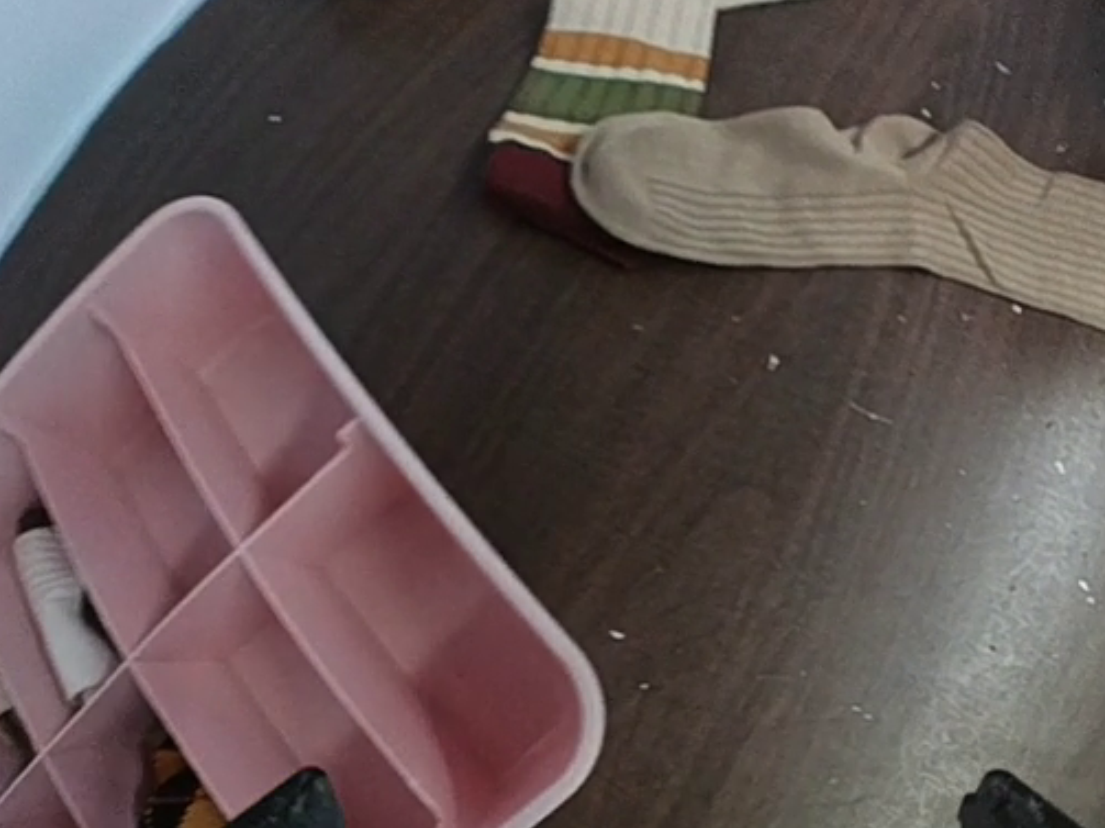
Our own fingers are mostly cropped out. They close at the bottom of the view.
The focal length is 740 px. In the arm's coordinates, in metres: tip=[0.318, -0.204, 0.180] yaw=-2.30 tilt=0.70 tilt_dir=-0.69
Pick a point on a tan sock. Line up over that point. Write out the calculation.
Tan sock: at (774, 187)
Spot straight below the gripper: (665, 716)
Error right in the picture ≈ 0.047 m
Error up in the picture ≈ 0.215 m
Picture right, in the arm's axes = (cos(yaw), sin(yaw)) = (cos(-2.30), sin(-2.30)) = (-0.666, -0.746)
Picture up, in the arm's axes = (-sin(yaw), cos(yaw)) = (0.746, -0.666)
Move = error right · picture right + error up · picture up = 0.047 · (-0.666, -0.746) + 0.215 · (0.746, -0.666) = (0.129, -0.178) m
New position = tip + move = (0.318, -0.204) + (0.129, -0.178) = (0.447, -0.382) m
Length of the move = √(0.129² + (-0.178)²) = 0.220 m
Lined up before the move (within 0.02 m)? 0.220 ≥ 0.02, so no
